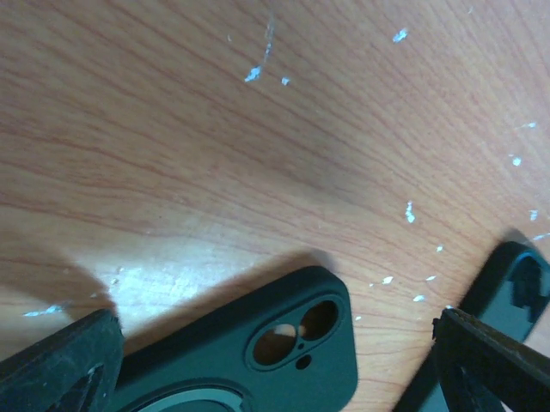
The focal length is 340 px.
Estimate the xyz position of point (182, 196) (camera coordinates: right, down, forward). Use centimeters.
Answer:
(-2.5, -0.3, 9.3)

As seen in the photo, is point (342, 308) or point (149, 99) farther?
point (342, 308)

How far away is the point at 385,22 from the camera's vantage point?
0.104 metres

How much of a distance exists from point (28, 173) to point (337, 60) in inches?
3.43

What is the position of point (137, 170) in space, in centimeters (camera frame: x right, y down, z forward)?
(-3.4, -0.9, 8.5)

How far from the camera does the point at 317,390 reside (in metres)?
0.135

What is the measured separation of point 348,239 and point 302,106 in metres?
0.054

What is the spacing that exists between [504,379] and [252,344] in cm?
6.8

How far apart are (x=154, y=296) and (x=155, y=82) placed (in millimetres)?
60

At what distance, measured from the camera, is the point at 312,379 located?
0.131 m

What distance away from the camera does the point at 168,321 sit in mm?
104

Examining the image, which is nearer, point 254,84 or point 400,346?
point 254,84

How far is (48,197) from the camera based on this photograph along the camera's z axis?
7.8 cm

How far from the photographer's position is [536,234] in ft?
0.663

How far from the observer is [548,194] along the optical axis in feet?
0.632

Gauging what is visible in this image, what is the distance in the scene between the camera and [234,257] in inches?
4.23

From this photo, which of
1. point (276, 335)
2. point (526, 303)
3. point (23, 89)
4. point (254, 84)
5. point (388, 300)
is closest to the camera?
point (23, 89)

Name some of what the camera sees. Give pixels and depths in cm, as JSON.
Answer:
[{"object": "cutout", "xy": [516, 287], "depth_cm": 18.6}, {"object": "dark green phone case", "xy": [258, 352], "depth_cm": 11.3}]
